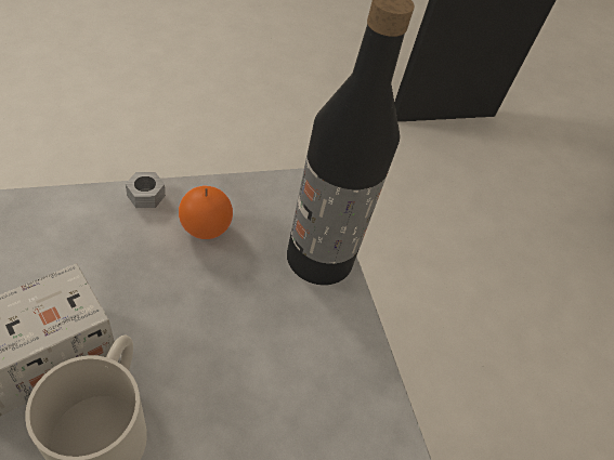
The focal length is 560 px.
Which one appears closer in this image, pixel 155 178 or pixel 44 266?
pixel 44 266

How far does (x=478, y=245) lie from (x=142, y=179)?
110.3 cm

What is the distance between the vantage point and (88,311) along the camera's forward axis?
0.466 meters

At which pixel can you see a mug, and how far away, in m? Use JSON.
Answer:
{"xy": [89, 418], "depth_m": 0.473}

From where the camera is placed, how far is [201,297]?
57.5 cm

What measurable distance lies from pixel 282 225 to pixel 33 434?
1.149 ft

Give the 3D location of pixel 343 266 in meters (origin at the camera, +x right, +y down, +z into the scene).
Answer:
(0.039, 0.039, 0.592)

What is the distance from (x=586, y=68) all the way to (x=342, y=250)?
6.616 ft

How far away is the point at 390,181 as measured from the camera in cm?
163.9

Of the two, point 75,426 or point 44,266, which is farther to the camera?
point 44,266

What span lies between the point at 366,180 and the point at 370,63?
0.337ft

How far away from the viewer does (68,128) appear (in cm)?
158.0

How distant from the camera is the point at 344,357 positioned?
1.825 ft

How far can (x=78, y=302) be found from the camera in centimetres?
46.9

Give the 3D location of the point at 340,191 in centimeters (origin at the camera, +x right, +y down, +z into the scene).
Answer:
(2.9, -3.4, 49.7)

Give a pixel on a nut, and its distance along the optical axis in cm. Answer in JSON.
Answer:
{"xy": [145, 183], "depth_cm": 65.3}

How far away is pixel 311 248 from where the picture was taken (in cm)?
56.7

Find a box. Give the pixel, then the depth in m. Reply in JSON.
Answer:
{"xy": [18, 341], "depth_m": 0.438}

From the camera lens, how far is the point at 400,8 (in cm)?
40.1

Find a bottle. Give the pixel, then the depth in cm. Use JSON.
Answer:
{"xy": [350, 152], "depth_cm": 46.5}
